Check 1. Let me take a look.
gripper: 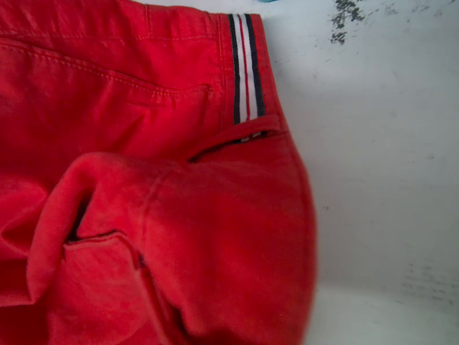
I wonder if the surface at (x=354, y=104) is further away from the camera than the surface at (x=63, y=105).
yes

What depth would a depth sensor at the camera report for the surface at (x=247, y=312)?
9.1 centimeters

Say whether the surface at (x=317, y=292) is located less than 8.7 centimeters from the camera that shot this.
no

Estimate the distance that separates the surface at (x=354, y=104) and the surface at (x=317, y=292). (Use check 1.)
13.7 centimeters

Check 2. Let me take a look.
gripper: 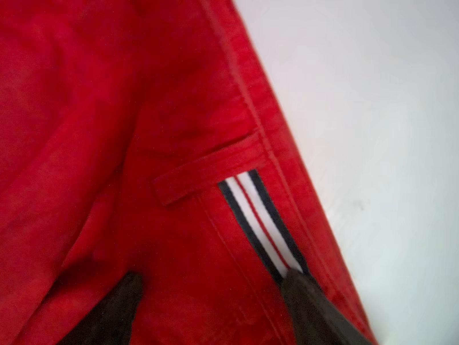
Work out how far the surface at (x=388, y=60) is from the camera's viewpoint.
9.4 centimeters

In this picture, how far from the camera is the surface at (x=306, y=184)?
9.4 centimeters

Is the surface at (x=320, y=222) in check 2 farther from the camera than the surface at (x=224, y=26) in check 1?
no

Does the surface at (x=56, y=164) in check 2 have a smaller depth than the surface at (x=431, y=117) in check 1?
yes

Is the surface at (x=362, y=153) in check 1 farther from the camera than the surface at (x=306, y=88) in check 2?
yes

